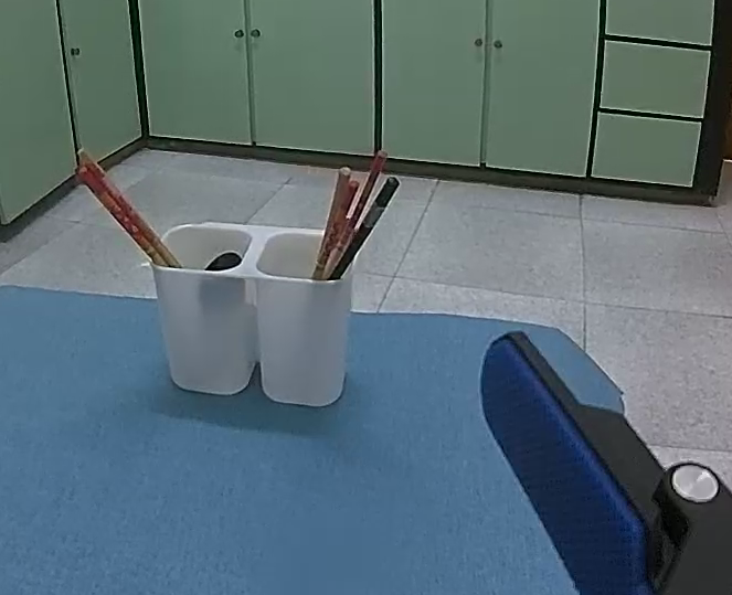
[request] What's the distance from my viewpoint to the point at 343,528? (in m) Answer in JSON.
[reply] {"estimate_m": 0.434}
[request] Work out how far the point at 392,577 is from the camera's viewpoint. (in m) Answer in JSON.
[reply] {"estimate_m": 0.401}
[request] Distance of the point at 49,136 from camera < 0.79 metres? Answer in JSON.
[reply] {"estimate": false}
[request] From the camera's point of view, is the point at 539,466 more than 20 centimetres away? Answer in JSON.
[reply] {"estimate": false}
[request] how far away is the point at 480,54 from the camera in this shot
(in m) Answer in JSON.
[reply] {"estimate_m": 2.023}
